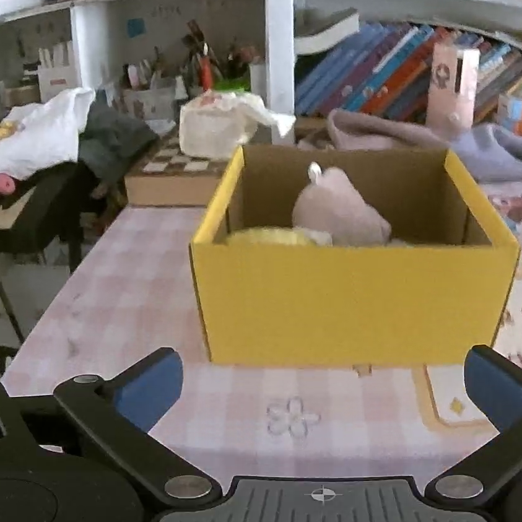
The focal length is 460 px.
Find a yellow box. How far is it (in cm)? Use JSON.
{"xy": [421, 303], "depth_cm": 33.5}
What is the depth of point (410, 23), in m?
0.779
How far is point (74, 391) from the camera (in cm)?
8.3
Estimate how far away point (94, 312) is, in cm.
41.7
